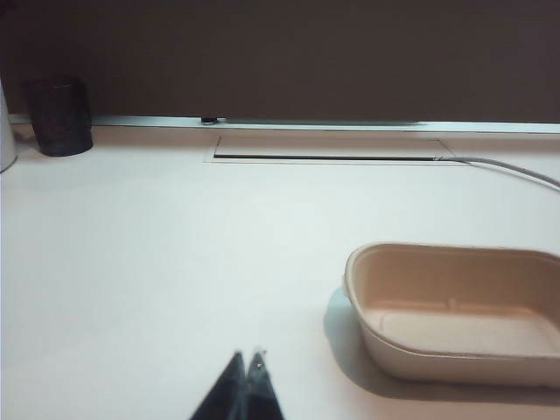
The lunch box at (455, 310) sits 32.9 cm from the camera.
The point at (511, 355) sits 23.8 cm from the camera.
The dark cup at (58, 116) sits 55.3 cm from the camera.
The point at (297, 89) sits 64.9 cm from the camera.
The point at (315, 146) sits 63.6 cm from the camera.
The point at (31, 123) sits 55.9 cm from the camera.
